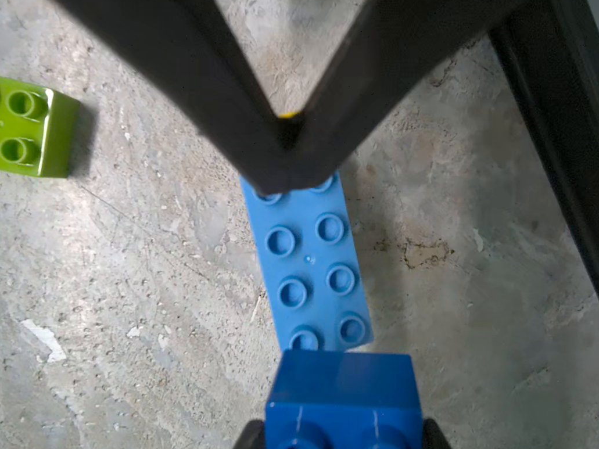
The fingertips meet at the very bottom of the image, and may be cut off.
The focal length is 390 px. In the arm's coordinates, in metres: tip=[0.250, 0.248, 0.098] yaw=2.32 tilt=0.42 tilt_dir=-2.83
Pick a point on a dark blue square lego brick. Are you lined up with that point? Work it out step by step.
Dark blue square lego brick: pixel (342, 403)
Spot straight below the gripper: (337, 440)
Error right in the image ≈ -0.001 m
Error up in the image ≈ 0.018 m
Image right, in the arm's axes = (cos(yaw), sin(yaw)) = (cos(2.32), sin(2.32)) = (-0.681, 0.732)
Image up, in the arm's axes = (-sin(yaw), cos(yaw)) = (-0.732, -0.681)
Move = error right · image right + error up · image up = -0.001 · (-0.681, 0.732) + 0.018 · (-0.732, -0.681) = (-0.012, -0.013) m
Target = tip + move = (0.250, 0.248) + (-0.012, -0.013) = (0.238, 0.235) m
Distance to move = √((-0.012)² + (-0.013)²) = 0.018 m
Lined up (within 0.02 m)? 0.018 < 0.02, so yes
